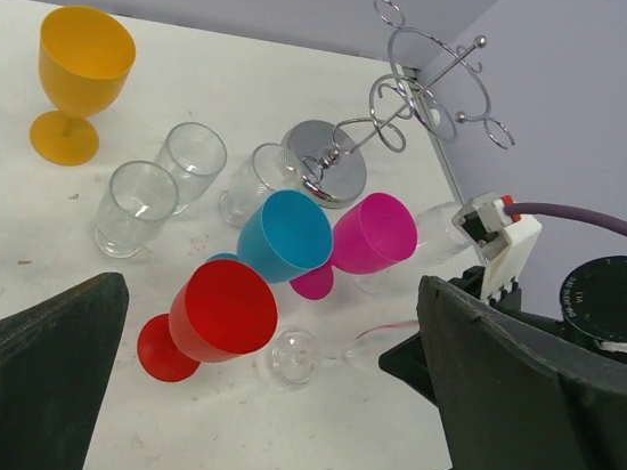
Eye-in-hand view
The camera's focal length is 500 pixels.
The yellow goblet seen at column 87, row 47 lies roughly 42.6cm from the fingertips.
